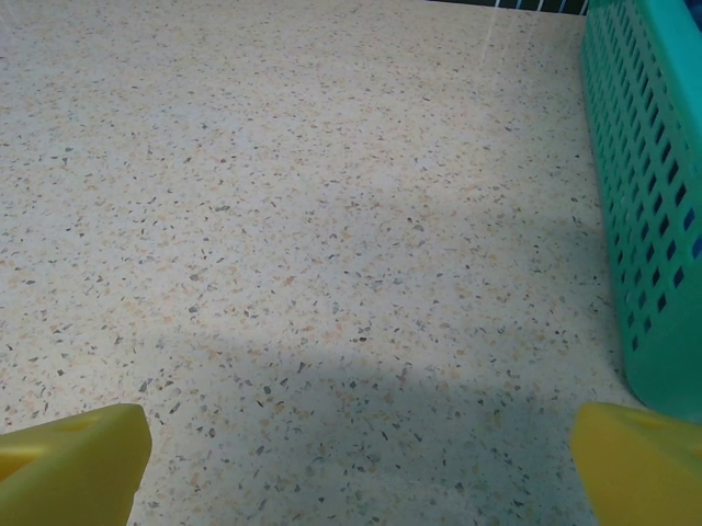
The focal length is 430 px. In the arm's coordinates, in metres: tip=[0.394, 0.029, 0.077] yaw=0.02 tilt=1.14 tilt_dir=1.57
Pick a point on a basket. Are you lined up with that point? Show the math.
Basket: at (649, 203)
Where the gripper would land, going straight down: (350, 492)
Error right in the image ≈ 0.113 m
Error up in the image ≈ 0.088 m
Image right, in the arm's axes = (cos(yaw), sin(yaw)) = (cos(0.02), sin(0.02)) = (1.000, 0.020)
Image up, in the arm's axes = (-sin(yaw), cos(yaw)) = (-0.020, 1.000)
Move = error right × image right + error up × image up = 0.113 × (1.000, 0.020) + 0.088 × (-0.020, 1.000) = (0.111, 0.090) m
Target = tip + move = (0.394, 0.029) + (0.111, 0.090) = (0.505, 0.119) m
Length of the move = √(0.111² + 0.090²) = 0.143 m
Lined up (within 0.02 m)? 0.143 ≥ 0.02, so no
